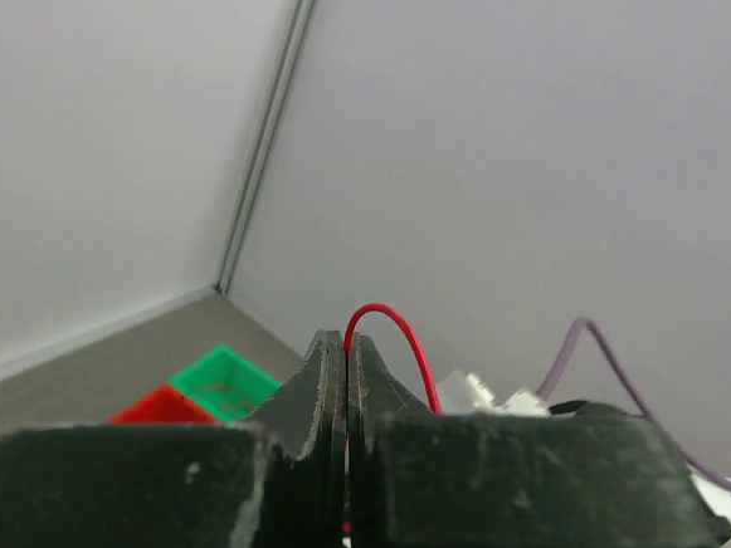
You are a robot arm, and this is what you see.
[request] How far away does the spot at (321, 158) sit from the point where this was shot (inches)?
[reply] 34.1 inches
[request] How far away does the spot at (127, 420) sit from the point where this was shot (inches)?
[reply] 23.9 inches
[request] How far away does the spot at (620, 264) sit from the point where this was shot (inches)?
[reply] 27.1 inches
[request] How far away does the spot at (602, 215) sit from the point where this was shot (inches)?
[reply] 26.9 inches
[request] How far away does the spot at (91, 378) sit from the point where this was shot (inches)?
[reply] 28.1 inches
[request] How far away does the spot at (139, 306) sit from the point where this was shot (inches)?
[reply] 34.4 inches
